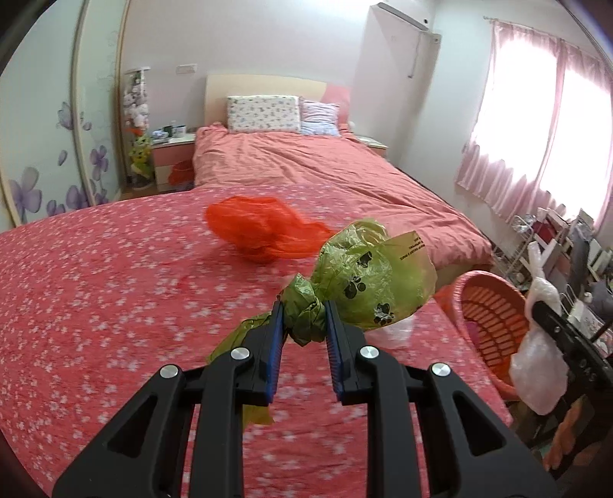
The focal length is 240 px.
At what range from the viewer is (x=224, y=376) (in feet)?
0.221

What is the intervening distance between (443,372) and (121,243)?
16.64 inches

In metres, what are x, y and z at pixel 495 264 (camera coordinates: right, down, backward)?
(1.923, 0.136, -1.826)

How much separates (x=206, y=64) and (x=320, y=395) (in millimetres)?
2550

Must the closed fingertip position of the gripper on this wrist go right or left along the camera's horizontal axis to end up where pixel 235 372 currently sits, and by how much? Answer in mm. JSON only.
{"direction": "left", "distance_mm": 24}

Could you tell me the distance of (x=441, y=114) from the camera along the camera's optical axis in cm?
234.7

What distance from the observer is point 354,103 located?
94.63 inches

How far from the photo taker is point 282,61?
5.993 ft

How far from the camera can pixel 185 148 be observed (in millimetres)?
1703

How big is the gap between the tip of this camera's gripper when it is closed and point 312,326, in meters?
0.014

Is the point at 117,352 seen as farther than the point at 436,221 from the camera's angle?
No

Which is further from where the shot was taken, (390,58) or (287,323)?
(390,58)

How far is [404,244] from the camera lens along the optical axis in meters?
0.170

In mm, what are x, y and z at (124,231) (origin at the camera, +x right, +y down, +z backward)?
(-313, -33, -322)

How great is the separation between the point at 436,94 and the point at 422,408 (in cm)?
355.1

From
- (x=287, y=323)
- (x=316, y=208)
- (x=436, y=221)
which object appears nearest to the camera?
(x=287, y=323)

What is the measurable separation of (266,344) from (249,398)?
25mm

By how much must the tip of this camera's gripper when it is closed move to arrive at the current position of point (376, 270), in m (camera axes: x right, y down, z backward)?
(0.048, -0.022, -0.024)

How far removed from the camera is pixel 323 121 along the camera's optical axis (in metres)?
2.158

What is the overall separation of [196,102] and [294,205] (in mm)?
2172

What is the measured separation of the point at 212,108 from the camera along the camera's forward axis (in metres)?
1.811

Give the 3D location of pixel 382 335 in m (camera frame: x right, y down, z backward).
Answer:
(0.091, 0.100, -0.260)

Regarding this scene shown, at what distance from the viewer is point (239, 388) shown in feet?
0.217

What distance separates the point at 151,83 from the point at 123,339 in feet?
8.051

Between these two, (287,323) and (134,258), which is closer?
(287,323)

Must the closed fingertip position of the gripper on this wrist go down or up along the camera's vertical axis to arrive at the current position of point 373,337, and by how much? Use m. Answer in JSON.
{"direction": "down", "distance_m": 0.066}

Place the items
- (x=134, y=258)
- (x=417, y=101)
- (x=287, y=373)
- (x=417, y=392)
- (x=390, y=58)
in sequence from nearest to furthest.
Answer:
(x=417, y=392), (x=287, y=373), (x=134, y=258), (x=390, y=58), (x=417, y=101)
